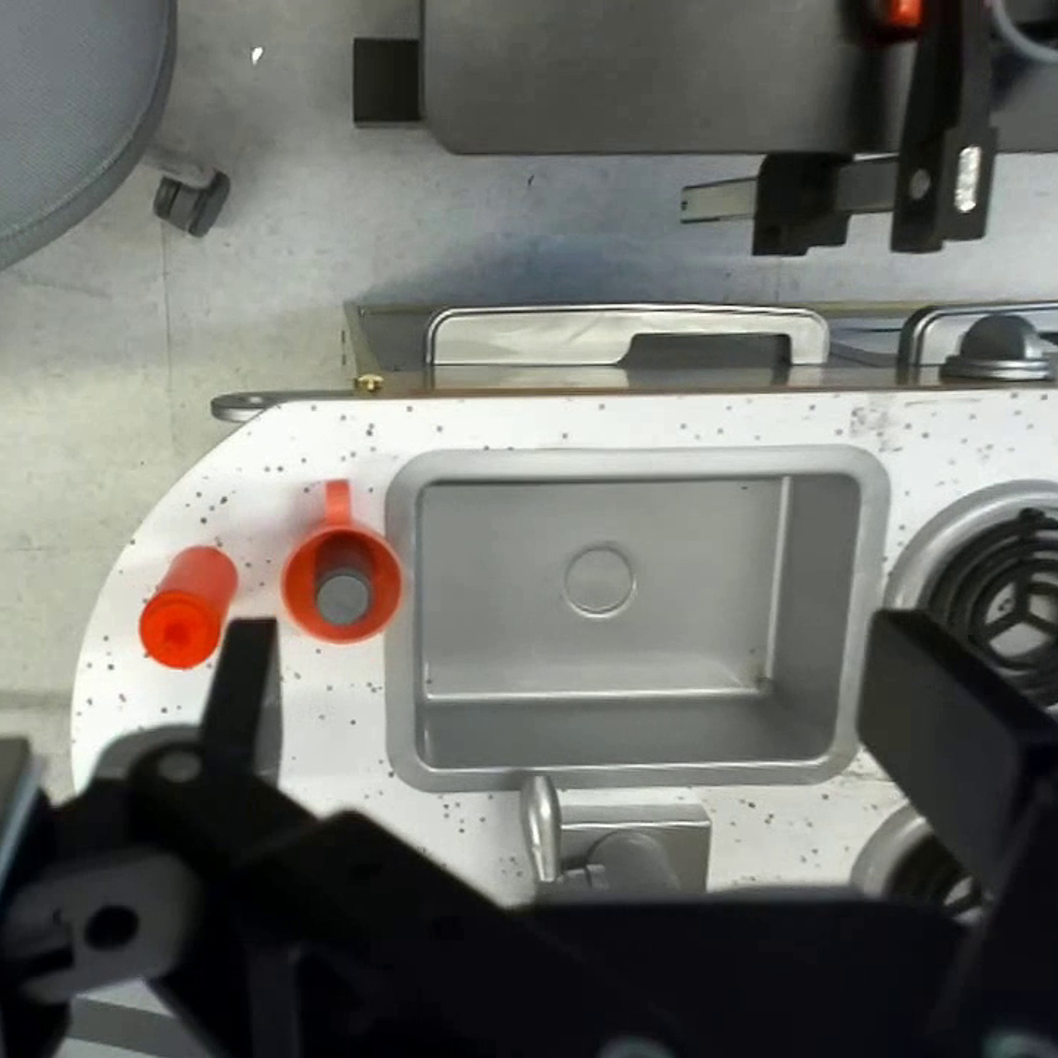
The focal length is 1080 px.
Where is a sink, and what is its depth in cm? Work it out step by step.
Position in the image: (629, 463)
Endpoints: (635, 450), (640, 783)
Size in pixels = √((640 - 635)² + (783 - 450)²) = 333 px
True size ≈ 17.9 cm
Distance = focal length · true size / size in pixels = 1080 · 17.9 / 333 = 58.1 cm
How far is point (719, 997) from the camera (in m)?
0.083
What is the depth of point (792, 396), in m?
0.526
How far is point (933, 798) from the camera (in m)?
0.142
